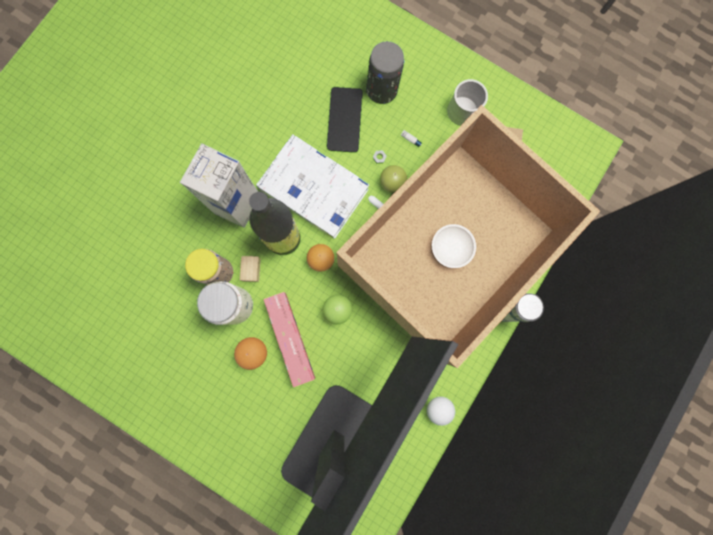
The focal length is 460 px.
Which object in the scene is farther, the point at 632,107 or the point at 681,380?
the point at 632,107

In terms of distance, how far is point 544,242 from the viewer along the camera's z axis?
997 mm

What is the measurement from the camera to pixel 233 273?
0.995 metres

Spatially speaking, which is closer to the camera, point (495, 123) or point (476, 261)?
point (495, 123)

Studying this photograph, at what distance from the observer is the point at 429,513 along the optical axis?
4.362ft

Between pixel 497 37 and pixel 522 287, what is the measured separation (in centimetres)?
160.1

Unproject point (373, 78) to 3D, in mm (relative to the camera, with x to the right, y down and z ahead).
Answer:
(36, -395, 969)

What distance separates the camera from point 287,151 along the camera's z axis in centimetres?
100.8

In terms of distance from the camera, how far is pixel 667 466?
180.0cm

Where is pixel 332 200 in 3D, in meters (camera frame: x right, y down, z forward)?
(-0.051, -0.145, 0.997)

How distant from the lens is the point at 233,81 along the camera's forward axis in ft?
3.486

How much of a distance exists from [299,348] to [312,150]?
0.426 meters

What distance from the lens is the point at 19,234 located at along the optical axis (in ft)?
3.292

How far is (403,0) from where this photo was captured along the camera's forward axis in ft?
6.663

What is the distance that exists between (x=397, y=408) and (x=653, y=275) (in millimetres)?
693

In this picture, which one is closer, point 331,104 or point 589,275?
point 331,104

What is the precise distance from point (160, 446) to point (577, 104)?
6.597ft
